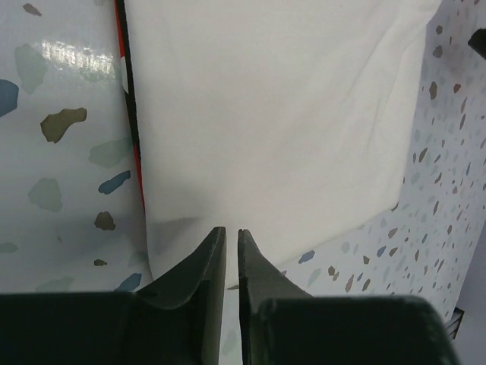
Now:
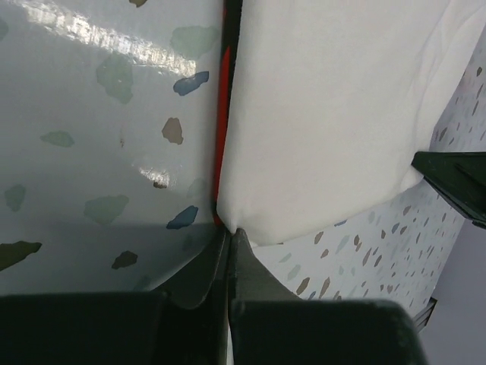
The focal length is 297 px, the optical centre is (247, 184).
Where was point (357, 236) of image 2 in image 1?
[331, 267]
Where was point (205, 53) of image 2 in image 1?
[123, 157]
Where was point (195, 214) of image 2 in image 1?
[139, 279]
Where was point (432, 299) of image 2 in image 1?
[458, 310]
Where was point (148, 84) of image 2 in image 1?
[75, 193]
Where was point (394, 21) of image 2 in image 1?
[318, 83]
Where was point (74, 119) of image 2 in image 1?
[16, 232]
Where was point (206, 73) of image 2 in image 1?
[128, 172]
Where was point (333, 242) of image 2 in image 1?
[302, 277]
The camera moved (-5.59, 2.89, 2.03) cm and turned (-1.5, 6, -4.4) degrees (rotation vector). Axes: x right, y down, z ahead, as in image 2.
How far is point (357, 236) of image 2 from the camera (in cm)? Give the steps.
Same point in image 1: (331, 267)
Lens distortion: small
Without the rotation = (331, 267) rotated by (1.5, -6, 4.4) degrees = (292, 262)
Parallax in x = 292 - 357 = -65 px
Pixels from centre = 292 - 247 = 45 px
Depth = (focal length × move right - pixels from centre × move ahead) / parallax = (297 × (-5.59) - 45 × 2.03) / (-65) = (-1660.23 - 91.35) / (-65) = -1751.58 / (-65) = 26.9 cm
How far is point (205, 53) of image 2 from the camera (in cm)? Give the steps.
Same point in image 1: (123, 157)
Lens distortion: small
Without the rotation = (123, 157) rotated by (1.5, -6, 4.4) degrees = (87, 136)
Parallax in x = 87 - 205 = -118 px
Pixels from centre = 87 - 247 = -160 px
Depth = (focal length × move right - pixels from centre × move ahead) / parallax = (297 × (-5.59) - (-160) × 2.03) / (-118) = (-1660.23 - (-324.8)) / (-118) = -1335.43 / (-118) = 11.3 cm
